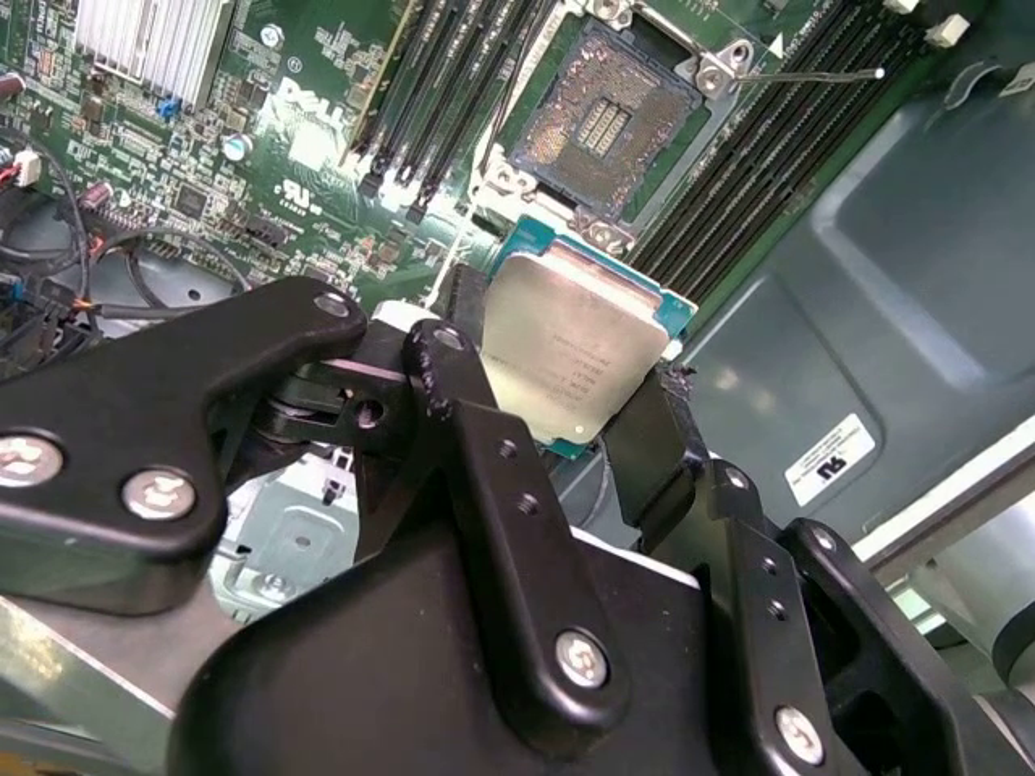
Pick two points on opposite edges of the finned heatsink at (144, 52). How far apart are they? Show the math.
Physical size ≈ 4.7 cm
Endpoints: (89, 52), (219, 52)
Size in pixels = 219 - 89 = 130 px
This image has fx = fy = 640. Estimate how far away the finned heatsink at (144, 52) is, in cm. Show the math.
Depth = focal length · physical size / size in pixels = 640 · 4.7 / 130 = 23.1 cm
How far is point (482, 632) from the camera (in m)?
0.07
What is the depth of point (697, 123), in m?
0.24
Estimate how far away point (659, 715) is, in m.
0.07
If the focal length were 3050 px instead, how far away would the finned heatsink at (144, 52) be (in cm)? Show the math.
Depth = focal length · physical size / size in pixels = 3050 · 4.7 / 130 = 110.3 cm
